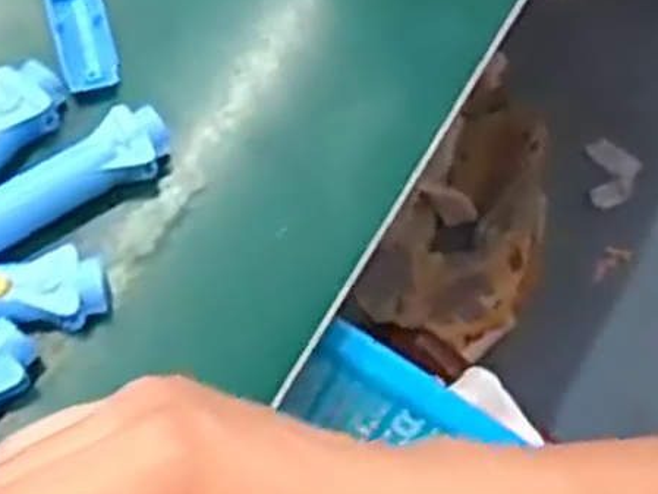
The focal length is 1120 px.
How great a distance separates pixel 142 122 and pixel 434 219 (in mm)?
824

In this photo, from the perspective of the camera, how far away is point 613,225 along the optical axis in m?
1.23

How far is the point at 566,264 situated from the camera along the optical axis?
120.5cm

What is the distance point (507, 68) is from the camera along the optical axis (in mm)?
1204

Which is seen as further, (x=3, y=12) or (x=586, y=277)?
(x=586, y=277)

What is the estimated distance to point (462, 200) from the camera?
45.04 inches

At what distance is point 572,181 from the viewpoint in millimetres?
1224

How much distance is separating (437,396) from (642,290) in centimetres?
89.4

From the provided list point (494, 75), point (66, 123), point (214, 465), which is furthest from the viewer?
point (494, 75)

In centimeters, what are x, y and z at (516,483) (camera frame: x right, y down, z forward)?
(4.6, 5.8, 28.5)

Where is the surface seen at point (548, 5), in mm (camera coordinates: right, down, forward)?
(239, -263, 1198)

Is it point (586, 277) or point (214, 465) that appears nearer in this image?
point (214, 465)

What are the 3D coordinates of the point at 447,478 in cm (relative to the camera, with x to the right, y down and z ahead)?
(2.8, 5.5, 27.3)

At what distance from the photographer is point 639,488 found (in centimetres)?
30.4

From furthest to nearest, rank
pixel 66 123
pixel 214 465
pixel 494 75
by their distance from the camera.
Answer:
pixel 494 75
pixel 66 123
pixel 214 465

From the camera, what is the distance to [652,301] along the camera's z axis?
124.6cm

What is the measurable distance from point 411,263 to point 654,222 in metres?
0.31

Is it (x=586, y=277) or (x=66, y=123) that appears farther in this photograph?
(x=586, y=277)

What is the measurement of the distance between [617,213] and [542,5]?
24.4 centimetres

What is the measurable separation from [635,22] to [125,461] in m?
1.15

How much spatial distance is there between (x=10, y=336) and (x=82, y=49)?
10.6cm

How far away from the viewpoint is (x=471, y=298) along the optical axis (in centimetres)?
111.9

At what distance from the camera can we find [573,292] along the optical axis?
1204 millimetres
